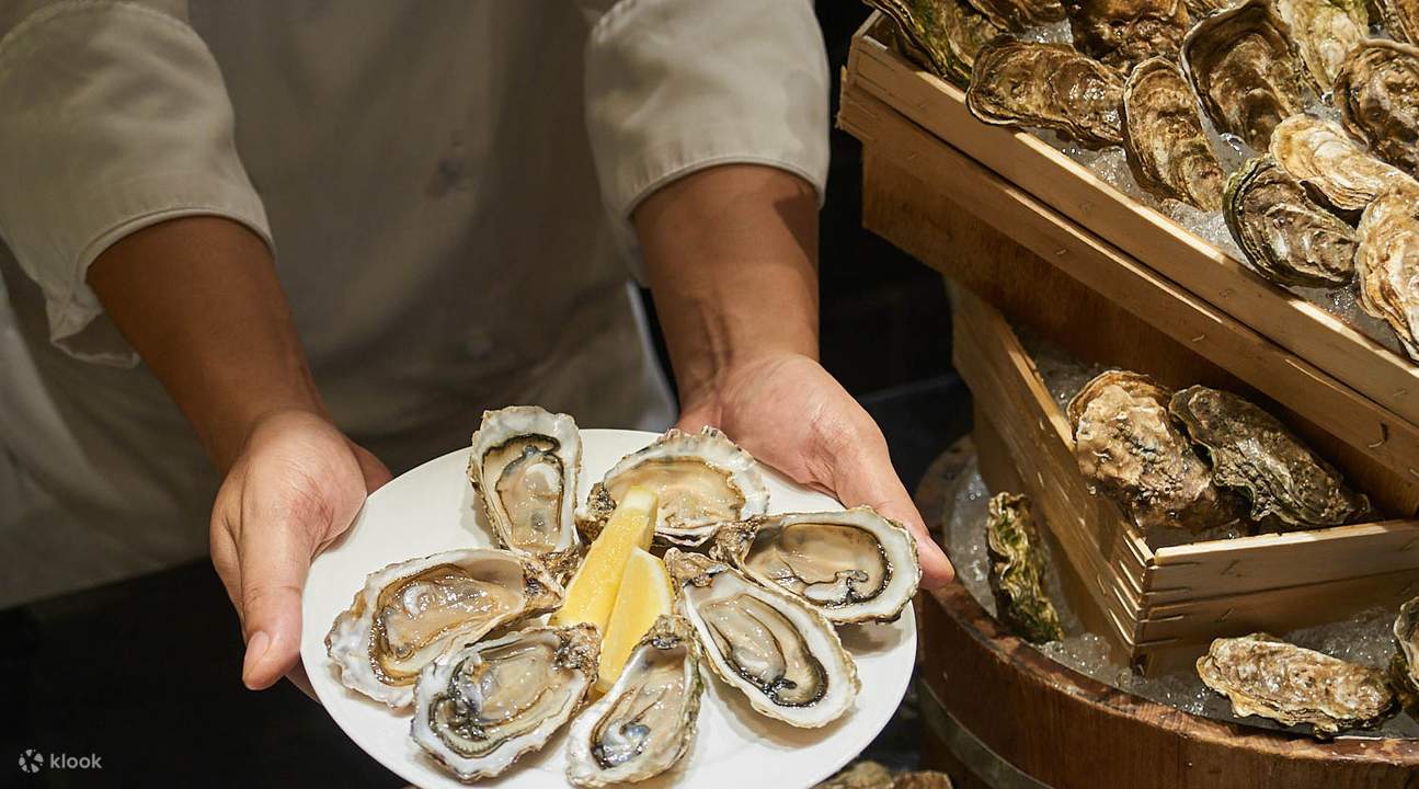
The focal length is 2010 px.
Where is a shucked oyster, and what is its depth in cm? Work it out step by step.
Pixel: (827, 559)
Edge pixels: (716, 538), (919, 578)
Apparent size = √((919 - 716)² + (578 - 538)²) = 207 px
Physical size ≈ 9.3 cm
Distance from the camera = focal length × physical size / apparent size = 2010 × 9.3 / 207 = 90.3 cm
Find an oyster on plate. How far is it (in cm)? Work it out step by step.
Pixel: (431, 614)
Edge pixels: (331, 659), (541, 565)
Apparent size = √((541 - 331)² + (659 - 565)²) = 230 px
Physical size ≈ 9.9 cm
Distance from the camera = focal length × physical size / apparent size = 2010 × 9.9 / 230 = 86.5 cm
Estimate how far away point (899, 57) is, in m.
0.979
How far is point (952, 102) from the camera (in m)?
0.963
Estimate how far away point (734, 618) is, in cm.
87.7
